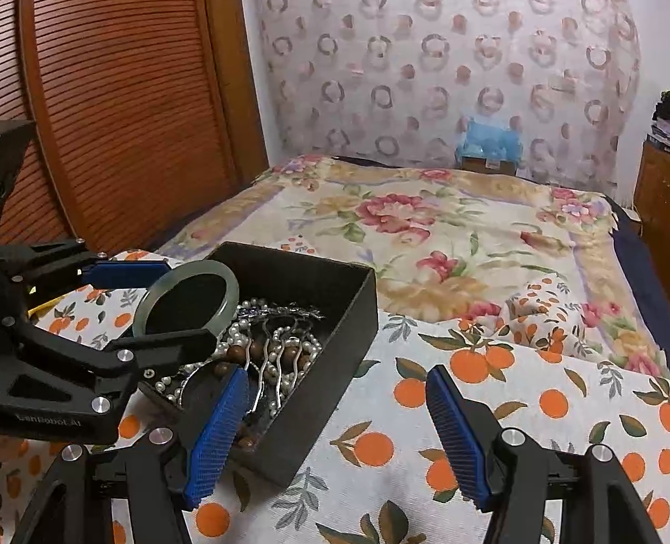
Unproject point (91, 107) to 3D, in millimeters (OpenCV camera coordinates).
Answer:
(-693, -485, 655)

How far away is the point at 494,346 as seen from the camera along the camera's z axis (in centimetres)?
20.0

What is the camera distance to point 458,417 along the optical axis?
0.083m

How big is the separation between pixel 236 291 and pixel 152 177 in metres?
0.995

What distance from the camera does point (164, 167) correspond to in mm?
969

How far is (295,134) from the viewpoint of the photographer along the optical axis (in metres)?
2.132

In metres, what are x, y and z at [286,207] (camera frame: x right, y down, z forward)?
(-0.162, -0.219, 1.087)

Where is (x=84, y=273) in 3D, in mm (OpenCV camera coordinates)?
(-148, -1, 153)

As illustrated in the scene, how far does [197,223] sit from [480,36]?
1707 millimetres

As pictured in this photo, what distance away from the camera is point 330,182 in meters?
1.255

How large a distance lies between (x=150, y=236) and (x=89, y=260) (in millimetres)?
947

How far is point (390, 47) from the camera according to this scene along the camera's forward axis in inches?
61.11

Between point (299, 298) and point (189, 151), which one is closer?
point (299, 298)

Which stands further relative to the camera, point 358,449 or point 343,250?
point 343,250

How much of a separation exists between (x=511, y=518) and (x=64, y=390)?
13.3 centimetres

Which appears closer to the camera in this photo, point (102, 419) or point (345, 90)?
point (102, 419)

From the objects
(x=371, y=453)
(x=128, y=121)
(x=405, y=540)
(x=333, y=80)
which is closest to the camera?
(x=405, y=540)

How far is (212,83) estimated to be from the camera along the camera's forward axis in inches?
41.58

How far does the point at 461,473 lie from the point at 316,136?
2236 mm

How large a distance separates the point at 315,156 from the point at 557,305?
1188 millimetres

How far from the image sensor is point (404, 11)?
138.2cm

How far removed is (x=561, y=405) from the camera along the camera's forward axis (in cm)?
15.6

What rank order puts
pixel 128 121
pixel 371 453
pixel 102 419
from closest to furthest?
1. pixel 102 419
2. pixel 371 453
3. pixel 128 121
